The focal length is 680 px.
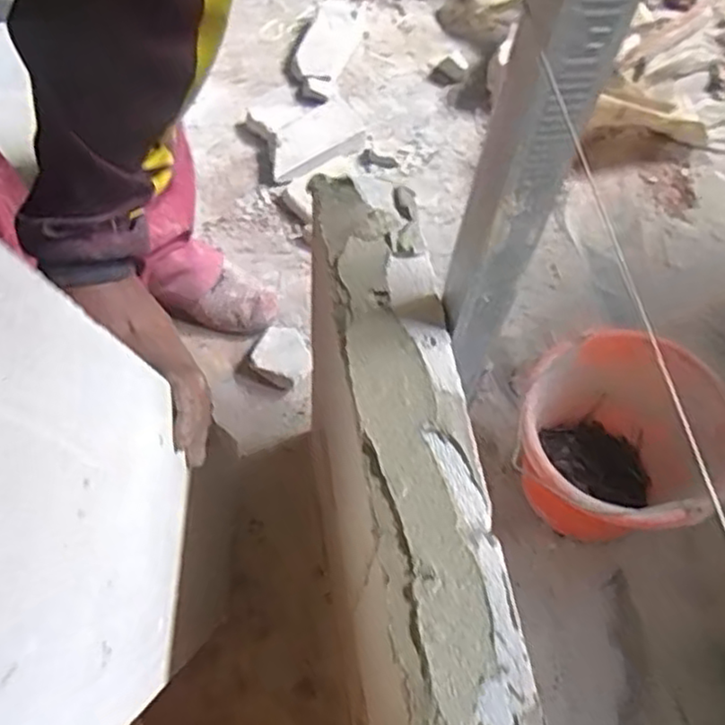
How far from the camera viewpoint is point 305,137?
1.17 meters

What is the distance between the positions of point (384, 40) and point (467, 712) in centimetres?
127.7

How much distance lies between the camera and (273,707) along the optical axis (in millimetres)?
693

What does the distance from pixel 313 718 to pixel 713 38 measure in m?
1.44

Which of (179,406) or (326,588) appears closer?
(179,406)

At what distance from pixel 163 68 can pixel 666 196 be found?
3.326ft

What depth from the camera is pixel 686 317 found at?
1.06m

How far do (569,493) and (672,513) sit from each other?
10.2 cm

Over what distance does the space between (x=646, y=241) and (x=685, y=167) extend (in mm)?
187

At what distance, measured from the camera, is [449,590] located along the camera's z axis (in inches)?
14.42

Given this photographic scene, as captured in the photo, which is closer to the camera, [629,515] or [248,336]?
[629,515]

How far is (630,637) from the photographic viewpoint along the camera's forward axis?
2.497ft

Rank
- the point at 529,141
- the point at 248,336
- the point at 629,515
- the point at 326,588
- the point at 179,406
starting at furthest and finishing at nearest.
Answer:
1. the point at 248,336
2. the point at 326,588
3. the point at 629,515
4. the point at 179,406
5. the point at 529,141

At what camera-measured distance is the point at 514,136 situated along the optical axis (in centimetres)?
35.7

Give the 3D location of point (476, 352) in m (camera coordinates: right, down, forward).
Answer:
(0.081, -0.003, 0.497)

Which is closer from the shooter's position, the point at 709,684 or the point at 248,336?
the point at 709,684

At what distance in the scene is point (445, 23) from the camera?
1.39 meters

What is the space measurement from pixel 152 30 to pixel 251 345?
58.6 cm

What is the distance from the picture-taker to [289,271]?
103.9 centimetres

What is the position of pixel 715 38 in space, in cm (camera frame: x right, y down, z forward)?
(68.7, -60.9, 145.9)

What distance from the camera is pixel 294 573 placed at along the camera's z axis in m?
0.78

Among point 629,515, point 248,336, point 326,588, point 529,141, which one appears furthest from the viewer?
point 248,336

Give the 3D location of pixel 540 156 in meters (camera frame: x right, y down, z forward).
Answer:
(0.087, -0.096, 0.356)
